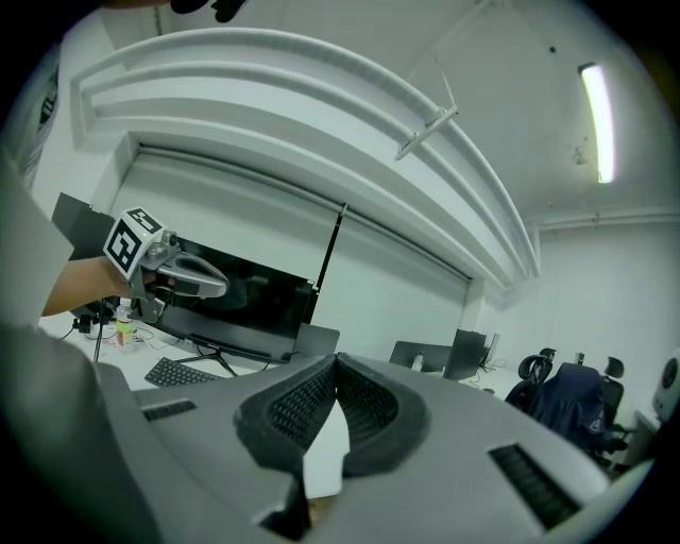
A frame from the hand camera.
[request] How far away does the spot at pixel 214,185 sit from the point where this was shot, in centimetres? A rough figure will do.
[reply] 79 centimetres
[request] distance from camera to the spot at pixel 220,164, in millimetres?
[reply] 761 millimetres
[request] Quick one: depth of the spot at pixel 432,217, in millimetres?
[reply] 1130 millimetres
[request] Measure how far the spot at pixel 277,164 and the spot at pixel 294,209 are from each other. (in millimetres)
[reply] 297 millimetres
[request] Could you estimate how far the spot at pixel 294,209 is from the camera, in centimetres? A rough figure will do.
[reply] 98 centimetres
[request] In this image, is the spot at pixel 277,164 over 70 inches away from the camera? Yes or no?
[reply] No
